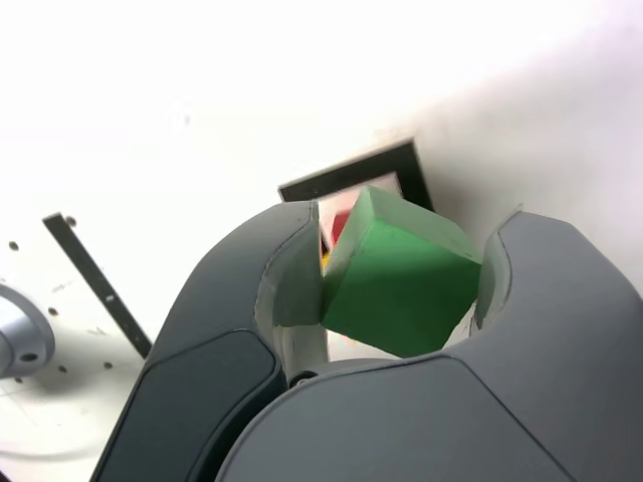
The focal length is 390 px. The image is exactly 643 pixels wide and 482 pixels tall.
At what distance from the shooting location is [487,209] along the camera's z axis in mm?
266

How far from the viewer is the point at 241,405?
0.063 m

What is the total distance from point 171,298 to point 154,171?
0.110m

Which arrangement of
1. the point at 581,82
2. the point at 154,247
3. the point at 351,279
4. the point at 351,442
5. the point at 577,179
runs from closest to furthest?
the point at 351,442 → the point at 351,279 → the point at 581,82 → the point at 577,179 → the point at 154,247

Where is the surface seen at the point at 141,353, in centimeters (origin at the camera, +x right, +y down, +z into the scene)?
(-16.4, 10.4, 36.0)

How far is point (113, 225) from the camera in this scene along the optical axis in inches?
11.95

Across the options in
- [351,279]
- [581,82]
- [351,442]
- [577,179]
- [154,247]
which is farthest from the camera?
[154,247]

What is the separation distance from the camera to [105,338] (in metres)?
0.356

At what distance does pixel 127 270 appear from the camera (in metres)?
0.320

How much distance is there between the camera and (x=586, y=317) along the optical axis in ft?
0.218

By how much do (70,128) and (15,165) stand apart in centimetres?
6.0

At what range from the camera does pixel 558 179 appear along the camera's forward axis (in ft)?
0.828

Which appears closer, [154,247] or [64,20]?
[64,20]

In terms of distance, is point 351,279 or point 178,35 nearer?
point 351,279

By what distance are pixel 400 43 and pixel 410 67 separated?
1.5 centimetres

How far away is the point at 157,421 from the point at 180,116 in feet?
0.782

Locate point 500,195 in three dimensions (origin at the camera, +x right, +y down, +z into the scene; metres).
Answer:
(0.122, -0.031, 0.261)

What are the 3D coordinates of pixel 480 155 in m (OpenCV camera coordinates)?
(0.104, -0.056, 0.251)

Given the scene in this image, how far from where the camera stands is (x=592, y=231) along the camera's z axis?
0.867ft

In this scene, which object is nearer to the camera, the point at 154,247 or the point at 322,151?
the point at 322,151

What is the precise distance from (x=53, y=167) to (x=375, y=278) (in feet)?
0.932

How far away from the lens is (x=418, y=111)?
24.4cm

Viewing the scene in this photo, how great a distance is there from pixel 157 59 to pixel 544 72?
0.236m
